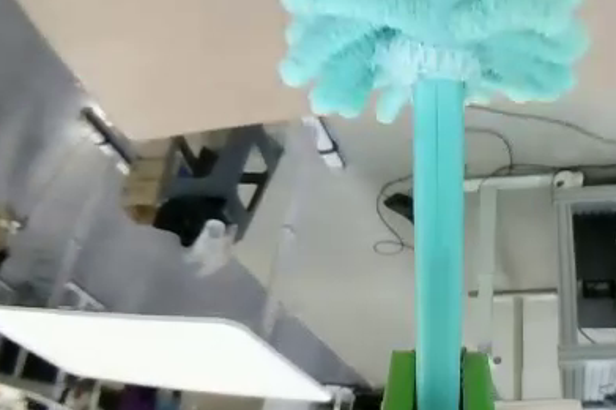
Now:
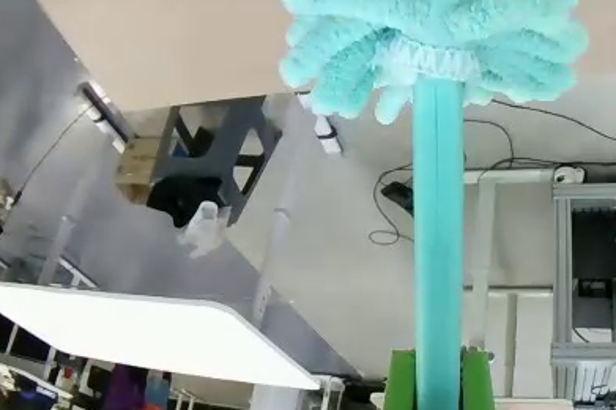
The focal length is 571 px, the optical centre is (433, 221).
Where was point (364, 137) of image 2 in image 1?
[366, 150]
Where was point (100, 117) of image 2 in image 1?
[103, 140]
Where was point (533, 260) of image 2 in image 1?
[537, 264]
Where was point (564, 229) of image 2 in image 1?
[566, 232]
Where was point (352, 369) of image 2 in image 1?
[361, 379]
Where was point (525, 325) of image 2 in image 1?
[531, 328]
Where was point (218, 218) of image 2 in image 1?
[224, 236]
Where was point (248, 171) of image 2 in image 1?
[252, 188]
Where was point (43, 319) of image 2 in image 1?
[51, 342]
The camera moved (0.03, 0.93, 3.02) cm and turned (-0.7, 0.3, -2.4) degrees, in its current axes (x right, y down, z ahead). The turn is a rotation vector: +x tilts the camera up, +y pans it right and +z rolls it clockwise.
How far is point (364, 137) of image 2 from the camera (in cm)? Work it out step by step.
Same point in image 1: (366, 150)
Lens distortion: small
Corrected for the turn = (366, 150) rotated by (0.7, -0.3, 2.4) degrees = (366, 140)
Parallax in y = 140 − 137 = 3 px, too small to triangulate
Depth ≈ 207.9 cm
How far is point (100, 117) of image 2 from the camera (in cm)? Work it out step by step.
Same point in image 1: (103, 140)
Lens distortion: too large to triangulate
Depth ≈ 209.9 cm
